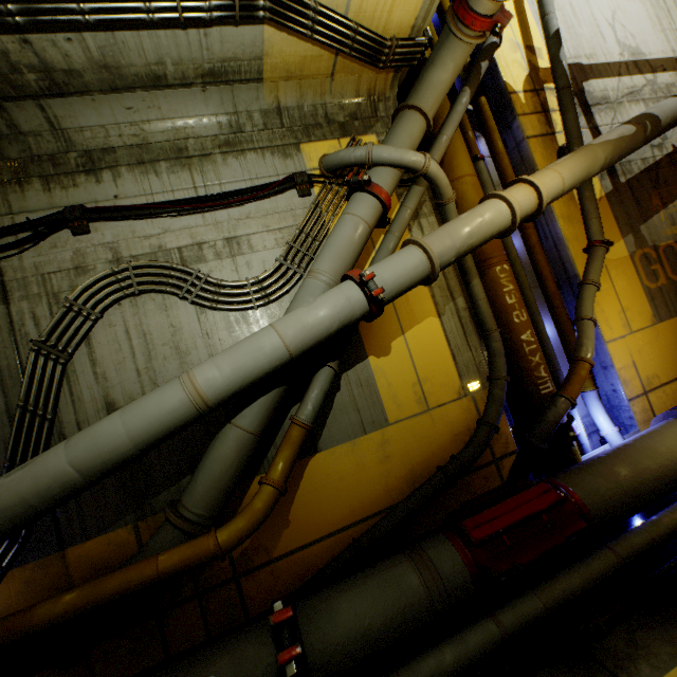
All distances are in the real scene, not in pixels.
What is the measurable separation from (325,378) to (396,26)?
16.0 feet

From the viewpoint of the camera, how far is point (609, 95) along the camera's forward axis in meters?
7.04

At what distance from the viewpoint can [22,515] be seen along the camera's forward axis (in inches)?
112

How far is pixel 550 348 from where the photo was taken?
5.75 metres

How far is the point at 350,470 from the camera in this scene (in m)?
4.65

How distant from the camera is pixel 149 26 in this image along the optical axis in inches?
147

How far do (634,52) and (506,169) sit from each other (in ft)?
16.0

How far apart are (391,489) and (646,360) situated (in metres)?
5.33

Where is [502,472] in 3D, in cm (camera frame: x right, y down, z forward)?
(251, 204, 516)

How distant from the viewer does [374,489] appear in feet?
15.4

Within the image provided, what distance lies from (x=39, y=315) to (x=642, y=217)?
10.2 meters

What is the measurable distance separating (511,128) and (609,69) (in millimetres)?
2985

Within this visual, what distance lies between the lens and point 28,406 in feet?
12.7

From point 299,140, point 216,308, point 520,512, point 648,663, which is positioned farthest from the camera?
point 299,140

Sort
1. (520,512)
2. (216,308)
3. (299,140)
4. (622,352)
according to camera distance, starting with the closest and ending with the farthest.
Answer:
(520,512) → (216,308) → (299,140) → (622,352)

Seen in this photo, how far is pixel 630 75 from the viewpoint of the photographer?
7.29m

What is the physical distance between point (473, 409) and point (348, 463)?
211cm

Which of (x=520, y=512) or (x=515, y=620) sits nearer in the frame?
(x=515, y=620)

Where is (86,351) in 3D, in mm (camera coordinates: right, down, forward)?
(-3101, 163, 4160)

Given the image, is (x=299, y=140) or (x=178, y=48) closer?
(x=178, y=48)

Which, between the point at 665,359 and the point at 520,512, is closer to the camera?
the point at 520,512

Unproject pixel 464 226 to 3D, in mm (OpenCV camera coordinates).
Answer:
(1583, -1397, 4238)

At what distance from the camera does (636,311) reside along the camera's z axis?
20.6 ft
